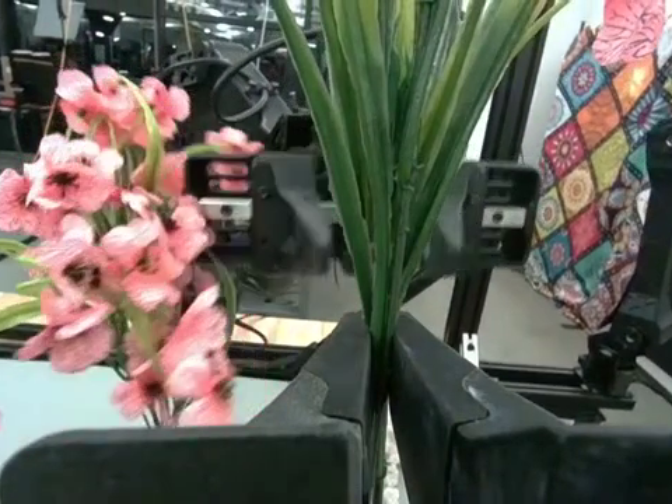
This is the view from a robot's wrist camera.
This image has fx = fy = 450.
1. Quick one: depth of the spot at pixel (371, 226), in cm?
9.7
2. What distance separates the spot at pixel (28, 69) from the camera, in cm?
362.6
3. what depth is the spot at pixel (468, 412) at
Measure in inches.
2.4
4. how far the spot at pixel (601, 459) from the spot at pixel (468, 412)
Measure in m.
0.027
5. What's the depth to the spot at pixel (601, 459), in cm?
3.5
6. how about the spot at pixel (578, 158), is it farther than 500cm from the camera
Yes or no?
no
